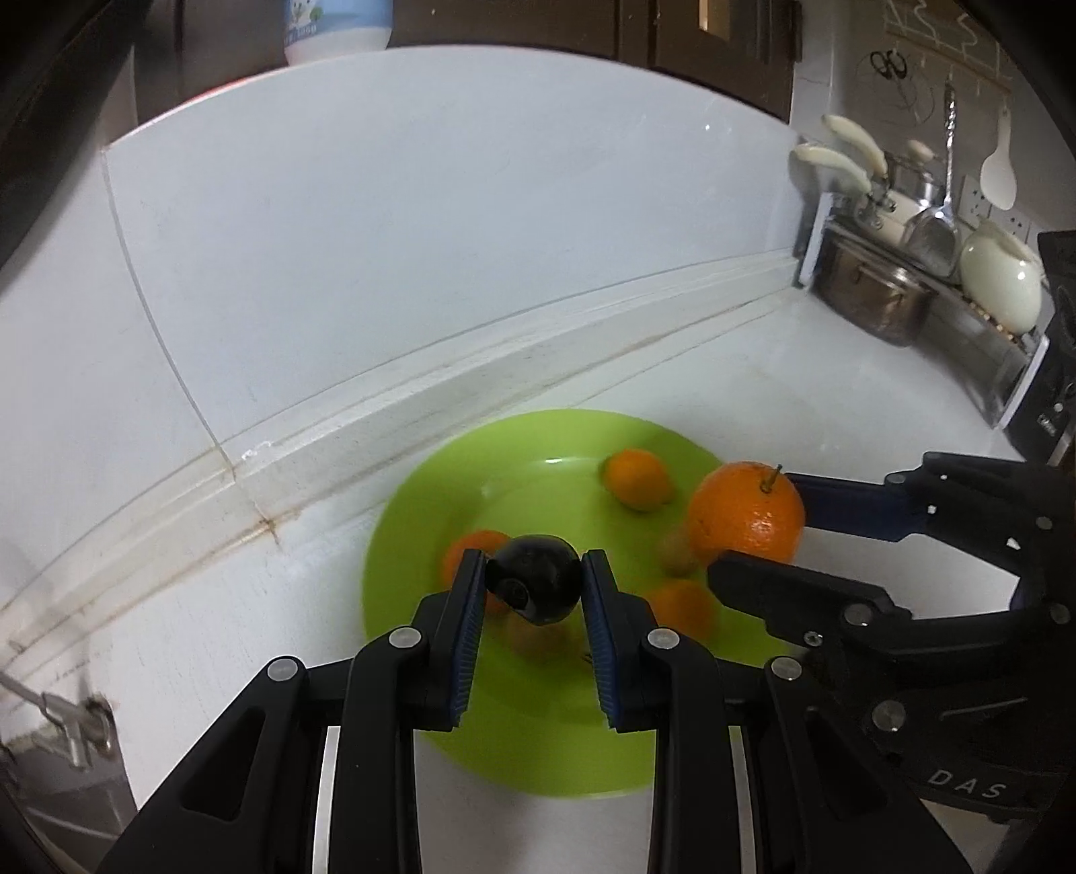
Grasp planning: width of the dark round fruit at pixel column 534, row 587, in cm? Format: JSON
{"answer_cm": 2.6}
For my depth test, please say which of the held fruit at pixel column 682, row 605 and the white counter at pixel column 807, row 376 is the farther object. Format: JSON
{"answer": "white counter"}
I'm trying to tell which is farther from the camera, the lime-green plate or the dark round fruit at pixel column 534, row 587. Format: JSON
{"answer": "lime-green plate"}
